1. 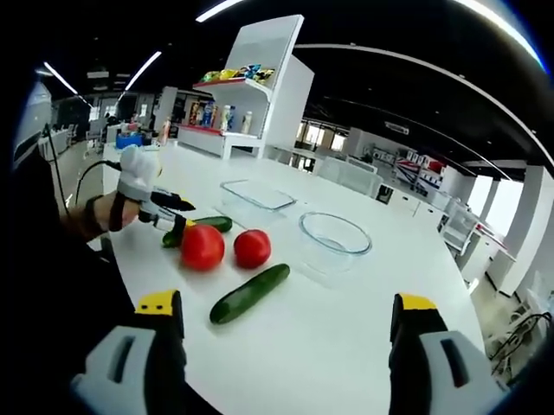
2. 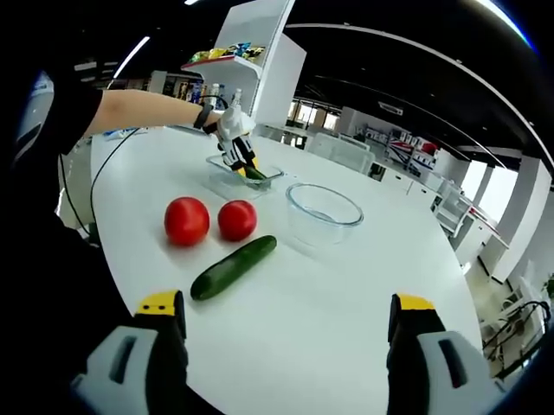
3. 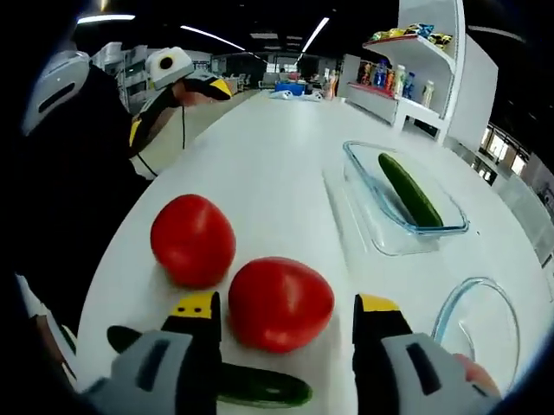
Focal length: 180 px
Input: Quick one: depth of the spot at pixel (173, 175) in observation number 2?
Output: Approx. 43.7 cm.
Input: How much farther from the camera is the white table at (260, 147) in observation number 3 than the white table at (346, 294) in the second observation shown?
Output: 10.8 cm.
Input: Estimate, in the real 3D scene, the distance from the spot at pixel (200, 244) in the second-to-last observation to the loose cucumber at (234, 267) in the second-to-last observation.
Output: Approx. 8.9 cm.
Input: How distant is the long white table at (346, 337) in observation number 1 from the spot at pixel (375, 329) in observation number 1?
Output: Approx. 5.8 cm.
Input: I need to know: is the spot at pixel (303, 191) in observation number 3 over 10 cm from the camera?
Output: Yep.
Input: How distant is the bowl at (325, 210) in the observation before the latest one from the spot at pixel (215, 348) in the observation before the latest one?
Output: Approx. 37.3 cm.
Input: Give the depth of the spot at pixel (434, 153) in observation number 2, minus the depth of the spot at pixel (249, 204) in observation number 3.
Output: 521.6 cm.
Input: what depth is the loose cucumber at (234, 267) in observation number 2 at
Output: Approx. 21.4 cm.
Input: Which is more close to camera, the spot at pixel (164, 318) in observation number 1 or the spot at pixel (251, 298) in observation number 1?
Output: The spot at pixel (164, 318) in observation number 1.
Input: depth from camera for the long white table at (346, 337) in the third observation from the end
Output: Approx. 20.6 cm.
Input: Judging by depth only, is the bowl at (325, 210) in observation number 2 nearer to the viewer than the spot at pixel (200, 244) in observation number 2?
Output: Nope.
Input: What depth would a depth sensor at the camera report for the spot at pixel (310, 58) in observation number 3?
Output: Approx. 505.8 cm.
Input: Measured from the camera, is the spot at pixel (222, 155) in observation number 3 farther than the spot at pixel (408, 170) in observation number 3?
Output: Yep.
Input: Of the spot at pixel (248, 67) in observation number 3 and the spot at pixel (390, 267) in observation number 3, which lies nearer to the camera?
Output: The spot at pixel (390, 267) in observation number 3.
